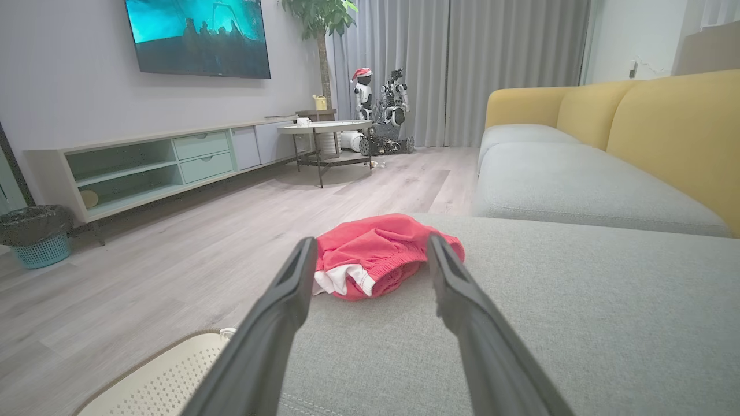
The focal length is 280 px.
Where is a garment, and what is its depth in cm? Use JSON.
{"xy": [376, 253], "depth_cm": 36.2}
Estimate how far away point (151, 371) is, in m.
0.60
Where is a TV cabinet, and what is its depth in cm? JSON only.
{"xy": [155, 162], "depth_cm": 170.1}
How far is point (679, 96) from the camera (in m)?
0.90
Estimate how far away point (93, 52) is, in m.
1.46
